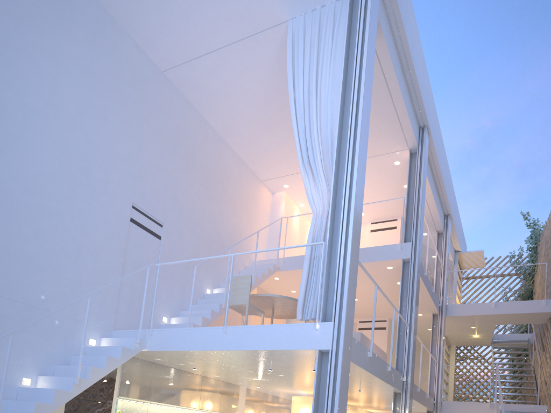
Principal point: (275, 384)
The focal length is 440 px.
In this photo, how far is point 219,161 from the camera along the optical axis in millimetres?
4595

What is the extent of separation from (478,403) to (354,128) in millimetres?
4091

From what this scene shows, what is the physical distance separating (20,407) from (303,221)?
4.58 m

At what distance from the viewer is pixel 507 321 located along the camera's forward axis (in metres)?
6.01

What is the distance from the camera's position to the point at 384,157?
185 inches

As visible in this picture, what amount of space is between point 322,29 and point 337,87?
1.85 feet

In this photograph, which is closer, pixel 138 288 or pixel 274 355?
pixel 274 355

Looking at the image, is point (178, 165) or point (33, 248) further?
point (178, 165)

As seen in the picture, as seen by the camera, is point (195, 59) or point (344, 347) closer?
point (344, 347)

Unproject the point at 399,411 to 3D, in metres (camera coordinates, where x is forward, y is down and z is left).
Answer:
(4.24, 0.26, -1.19)

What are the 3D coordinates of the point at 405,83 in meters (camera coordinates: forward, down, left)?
(3.93, -2.67, -1.15)

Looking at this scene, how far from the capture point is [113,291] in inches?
136

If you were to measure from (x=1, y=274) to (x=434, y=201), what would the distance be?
478cm

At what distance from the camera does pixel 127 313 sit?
3.59 m

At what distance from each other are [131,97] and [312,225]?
2.00 m

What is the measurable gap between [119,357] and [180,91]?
269cm

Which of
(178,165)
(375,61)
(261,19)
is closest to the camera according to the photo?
(261,19)

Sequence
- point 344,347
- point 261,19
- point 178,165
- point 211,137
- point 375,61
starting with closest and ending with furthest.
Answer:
point 344,347 < point 261,19 < point 375,61 < point 178,165 < point 211,137

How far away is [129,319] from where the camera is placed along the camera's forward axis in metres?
3.60

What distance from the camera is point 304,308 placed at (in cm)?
283

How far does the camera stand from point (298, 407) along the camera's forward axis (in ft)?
16.0

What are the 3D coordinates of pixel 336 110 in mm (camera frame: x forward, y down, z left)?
(2921, -1808, -399)

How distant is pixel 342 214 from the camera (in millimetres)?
2661
